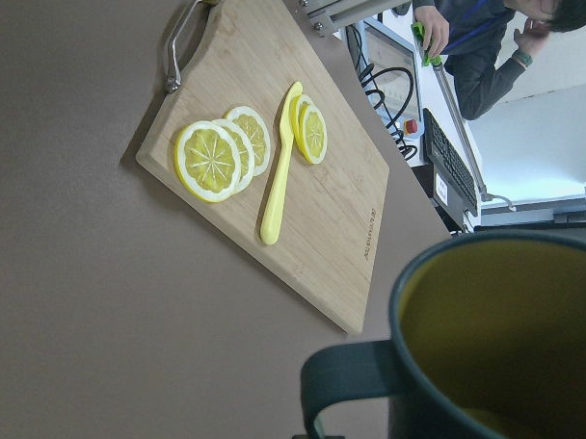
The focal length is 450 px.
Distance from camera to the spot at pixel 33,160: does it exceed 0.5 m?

nope

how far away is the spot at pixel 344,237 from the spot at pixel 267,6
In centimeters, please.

~24.4 cm

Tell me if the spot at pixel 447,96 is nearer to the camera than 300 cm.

yep

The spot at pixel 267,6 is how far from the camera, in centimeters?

~41.4 cm

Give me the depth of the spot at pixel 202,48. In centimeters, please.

~34.3 cm

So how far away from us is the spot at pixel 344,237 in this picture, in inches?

~19.4 in

